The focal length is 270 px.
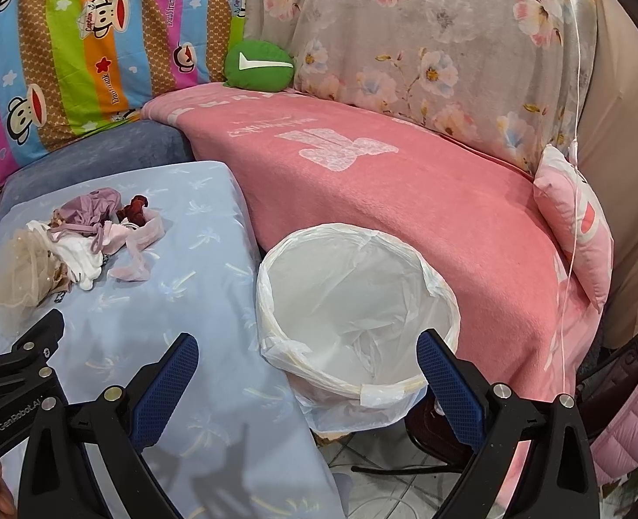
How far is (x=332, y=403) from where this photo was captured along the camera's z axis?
0.243m

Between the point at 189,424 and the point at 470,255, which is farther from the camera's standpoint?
the point at 470,255

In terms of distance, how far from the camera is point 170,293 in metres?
0.280

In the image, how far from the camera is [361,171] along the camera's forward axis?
0.496 m

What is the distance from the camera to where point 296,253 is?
0.367 meters

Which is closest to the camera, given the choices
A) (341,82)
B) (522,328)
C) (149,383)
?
(149,383)

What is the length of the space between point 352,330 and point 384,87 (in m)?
0.930

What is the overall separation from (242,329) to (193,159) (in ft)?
2.577

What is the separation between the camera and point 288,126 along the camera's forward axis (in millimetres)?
659

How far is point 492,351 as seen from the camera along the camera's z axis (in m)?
0.339

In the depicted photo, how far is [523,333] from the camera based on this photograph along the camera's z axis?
302 mm

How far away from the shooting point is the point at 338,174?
471 millimetres

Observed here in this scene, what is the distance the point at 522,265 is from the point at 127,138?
1140 mm

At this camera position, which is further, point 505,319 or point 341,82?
point 341,82

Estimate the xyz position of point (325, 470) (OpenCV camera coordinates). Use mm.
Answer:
(7, 182, 181)

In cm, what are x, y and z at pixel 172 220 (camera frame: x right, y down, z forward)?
(-23.1, -6.2, 37.9)

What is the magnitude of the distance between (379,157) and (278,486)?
1.988ft

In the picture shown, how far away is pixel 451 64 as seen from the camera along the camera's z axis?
0.665m

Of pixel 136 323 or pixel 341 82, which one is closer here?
pixel 136 323

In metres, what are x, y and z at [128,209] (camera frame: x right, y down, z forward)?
(-0.279, -0.074, 0.321)

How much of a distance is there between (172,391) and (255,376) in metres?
0.162

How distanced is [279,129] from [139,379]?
2.200 ft

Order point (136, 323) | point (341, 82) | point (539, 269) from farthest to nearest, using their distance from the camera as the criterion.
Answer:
1. point (341, 82)
2. point (539, 269)
3. point (136, 323)
